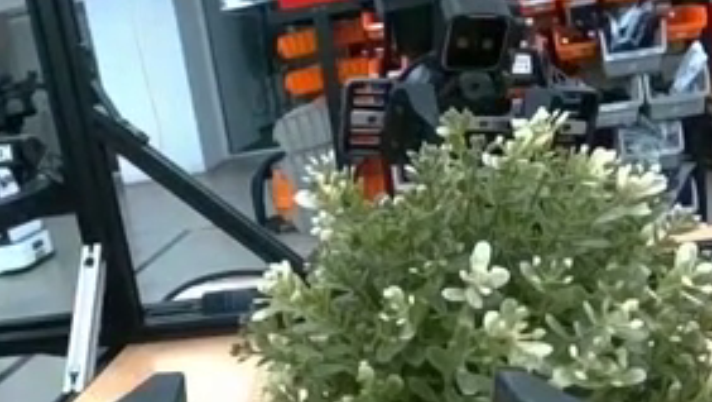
distance from the surface at [566, 254] to the surface at [352, 221] is roughly 7.2 cm
Measured from the camera, the surface at [607, 67] is 228.1 cm away.
Depth comparison of the surface at [693, 335] and the surface at [364, 56]: the farther is the surface at [364, 56].
Checking the surface at [352, 221] against the surface at [1, 216], the one with less depth is the surface at [352, 221].
